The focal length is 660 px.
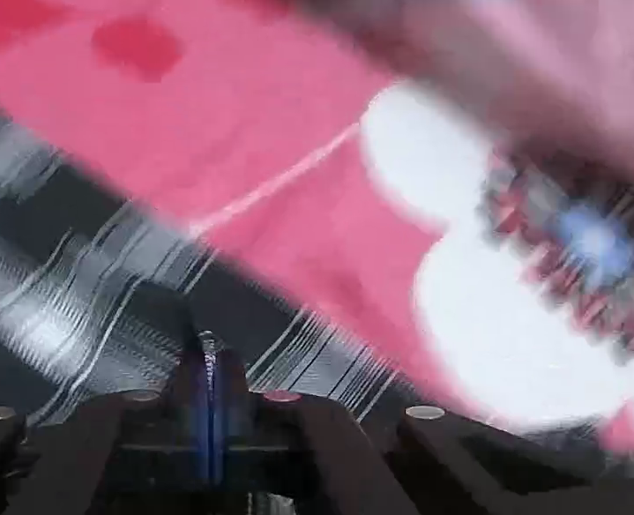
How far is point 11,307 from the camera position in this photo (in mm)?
163

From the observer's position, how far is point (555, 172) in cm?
32.8

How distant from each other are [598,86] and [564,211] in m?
0.06

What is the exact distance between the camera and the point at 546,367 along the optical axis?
0.778 ft

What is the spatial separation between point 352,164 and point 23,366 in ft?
0.55

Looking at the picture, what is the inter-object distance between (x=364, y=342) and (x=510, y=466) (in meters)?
0.13

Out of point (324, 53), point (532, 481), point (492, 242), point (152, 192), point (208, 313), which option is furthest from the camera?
point (324, 53)

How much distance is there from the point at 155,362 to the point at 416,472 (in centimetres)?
10.4

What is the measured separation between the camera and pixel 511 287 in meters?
0.26

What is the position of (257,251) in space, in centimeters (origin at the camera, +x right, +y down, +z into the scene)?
(-2.1, -0.2, 22.7)

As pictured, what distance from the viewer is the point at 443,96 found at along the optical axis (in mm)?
335

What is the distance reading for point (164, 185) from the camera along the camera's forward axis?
0.24m

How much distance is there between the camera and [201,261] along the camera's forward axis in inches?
7.96

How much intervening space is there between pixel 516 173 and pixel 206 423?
25.5cm

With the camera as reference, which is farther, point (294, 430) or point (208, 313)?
point (208, 313)

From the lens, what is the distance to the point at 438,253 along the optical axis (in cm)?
25.9

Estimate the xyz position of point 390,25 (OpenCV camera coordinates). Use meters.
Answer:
(0.041, -0.120, 0.330)

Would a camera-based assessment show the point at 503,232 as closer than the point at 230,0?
Yes

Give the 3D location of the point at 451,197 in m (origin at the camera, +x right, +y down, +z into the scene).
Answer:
(0.060, -0.026, 0.286)

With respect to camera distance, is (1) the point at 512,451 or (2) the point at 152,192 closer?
(1) the point at 512,451

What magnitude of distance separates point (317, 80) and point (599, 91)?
0.449 ft

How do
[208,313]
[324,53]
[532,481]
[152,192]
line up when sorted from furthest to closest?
[324,53]
[152,192]
[208,313]
[532,481]

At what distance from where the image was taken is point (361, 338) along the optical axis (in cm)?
21.3
